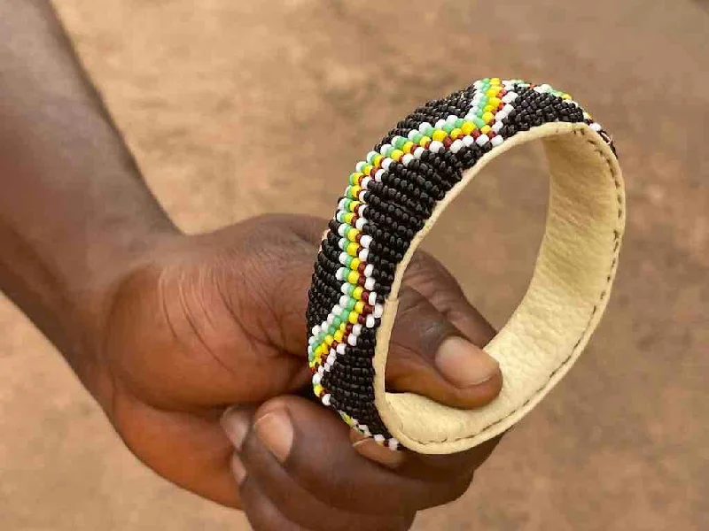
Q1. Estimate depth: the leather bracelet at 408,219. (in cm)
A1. 23.2 cm

